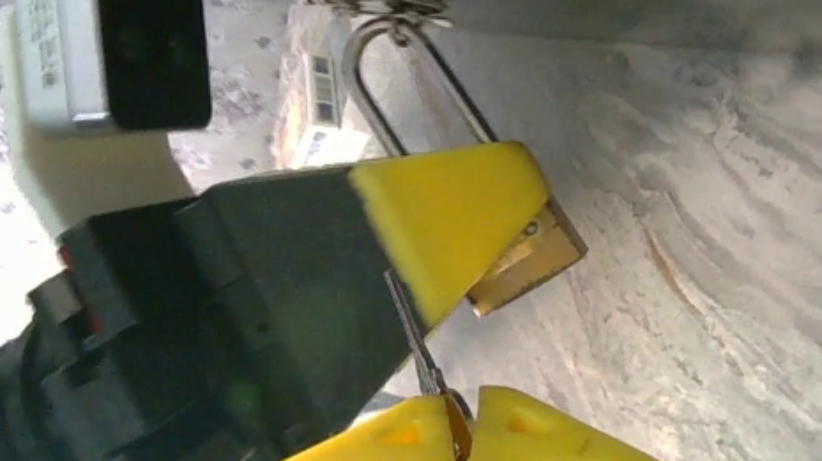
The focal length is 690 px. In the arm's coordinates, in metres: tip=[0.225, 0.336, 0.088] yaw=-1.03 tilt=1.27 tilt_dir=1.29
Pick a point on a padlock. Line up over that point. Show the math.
Padlock: pixel (548, 244)
Going straight down, the gripper lands at: (818, 418)
Error right in the picture ≈ -0.037 m
Error up in the picture ≈ 0.037 m
Picture right, in the arm's axes = (cos(yaw), sin(yaw)) = (cos(-1.03), sin(-1.03)) = (0.515, -0.857)
Picture up, in the arm's axes = (-sin(yaw), cos(yaw)) = (0.857, 0.515)
Move = error right × picture right + error up × picture up = -0.037 × (0.515, -0.857) + 0.037 × (0.857, 0.515) = (0.013, 0.051) m
Target = tip + move = (0.225, 0.336) + (0.013, 0.051) = (0.238, 0.387) m
Distance to move = √(0.013² + 0.051²) = 0.053 m
Lined up already (within 0.02 m)? 0.053 ≥ 0.02, so no
